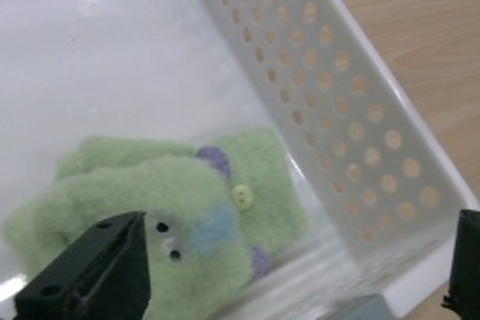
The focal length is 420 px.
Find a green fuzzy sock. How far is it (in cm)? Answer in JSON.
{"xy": [214, 237], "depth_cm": 15.7}
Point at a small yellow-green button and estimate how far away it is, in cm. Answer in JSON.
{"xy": [242, 191], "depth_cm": 18.3}
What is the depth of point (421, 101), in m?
0.31
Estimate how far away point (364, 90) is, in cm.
19.0
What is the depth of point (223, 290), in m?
0.16
